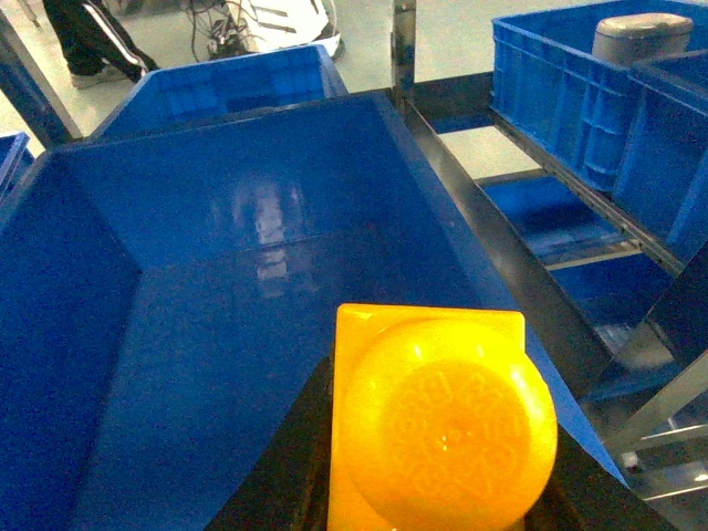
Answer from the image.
Tell me which of the deep blue plastic crate at (222, 333) and the glossy orange-yellow plastic brick at (443, 425) sits nearer to the lens. The glossy orange-yellow plastic brick
Which is at a greater distance from the camera, the surface at (539, 410) or the surface at (645, 238)? The surface at (645, 238)
How far do you reckon the glossy orange-yellow plastic brick at (443, 425) is from the deep blue plastic crate at (222, 333) (inches)? About 17.4 inches
